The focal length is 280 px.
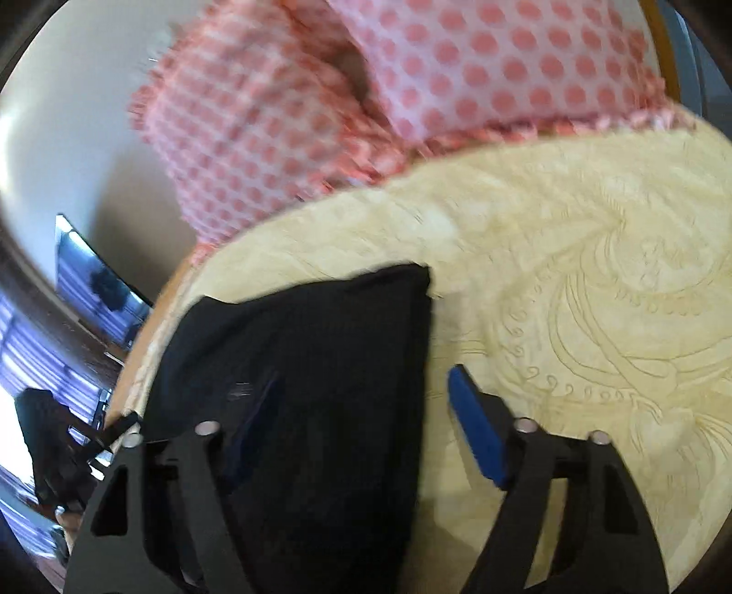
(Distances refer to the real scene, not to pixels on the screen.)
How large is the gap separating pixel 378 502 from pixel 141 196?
3.112 ft

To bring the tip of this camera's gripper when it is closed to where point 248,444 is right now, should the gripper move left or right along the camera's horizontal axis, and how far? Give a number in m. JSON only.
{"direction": "left", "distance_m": 0.037}

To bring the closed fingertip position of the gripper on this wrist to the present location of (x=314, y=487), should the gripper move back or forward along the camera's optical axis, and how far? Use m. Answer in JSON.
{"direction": "back", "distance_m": 0.020}

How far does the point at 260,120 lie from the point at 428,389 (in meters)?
0.413

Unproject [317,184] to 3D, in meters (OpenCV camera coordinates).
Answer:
(-0.068, -0.162, 0.376)

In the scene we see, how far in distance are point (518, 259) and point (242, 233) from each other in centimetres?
46.8

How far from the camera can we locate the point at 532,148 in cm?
22.5

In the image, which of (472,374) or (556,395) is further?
(472,374)

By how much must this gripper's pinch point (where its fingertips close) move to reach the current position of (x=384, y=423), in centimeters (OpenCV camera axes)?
(0.7, 2.0, -1.0)

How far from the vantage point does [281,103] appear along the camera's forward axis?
319 millimetres

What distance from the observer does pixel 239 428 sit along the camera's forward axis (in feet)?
0.234

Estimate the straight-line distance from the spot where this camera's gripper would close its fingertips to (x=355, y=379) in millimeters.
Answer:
13

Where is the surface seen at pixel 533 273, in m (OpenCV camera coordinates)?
(0.102, -0.015, 0.149)

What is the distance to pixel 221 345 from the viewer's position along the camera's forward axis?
232 millimetres

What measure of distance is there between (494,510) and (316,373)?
117 millimetres

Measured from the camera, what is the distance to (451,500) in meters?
0.098

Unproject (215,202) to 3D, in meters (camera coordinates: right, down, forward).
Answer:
(-0.272, -0.174, 0.440)

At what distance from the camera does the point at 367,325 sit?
0.158 m

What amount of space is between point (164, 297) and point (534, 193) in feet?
2.420

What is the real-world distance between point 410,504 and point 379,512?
0.015m

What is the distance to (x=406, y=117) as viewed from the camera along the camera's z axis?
29.5 cm

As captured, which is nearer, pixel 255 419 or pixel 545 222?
pixel 255 419

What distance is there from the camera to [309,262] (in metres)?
0.285

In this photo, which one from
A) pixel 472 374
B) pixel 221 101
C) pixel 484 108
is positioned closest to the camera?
pixel 472 374

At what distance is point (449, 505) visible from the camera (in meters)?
0.097

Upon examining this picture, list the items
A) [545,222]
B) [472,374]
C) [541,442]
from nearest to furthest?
[541,442] < [472,374] < [545,222]

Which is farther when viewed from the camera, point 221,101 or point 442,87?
point 221,101
